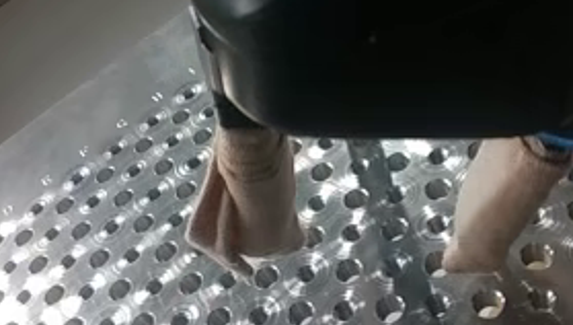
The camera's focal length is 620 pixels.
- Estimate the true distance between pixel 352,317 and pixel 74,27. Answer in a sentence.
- I get 1943 millimetres.
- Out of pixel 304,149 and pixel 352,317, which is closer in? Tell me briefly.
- Pixel 352,317, I think.
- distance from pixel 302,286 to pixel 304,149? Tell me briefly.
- Roughly 60 millimetres.
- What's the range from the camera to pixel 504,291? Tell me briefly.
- Close to 168 millimetres.
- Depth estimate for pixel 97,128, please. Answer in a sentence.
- Its depth is about 298 millimetres.
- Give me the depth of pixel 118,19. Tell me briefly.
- 1887 millimetres.
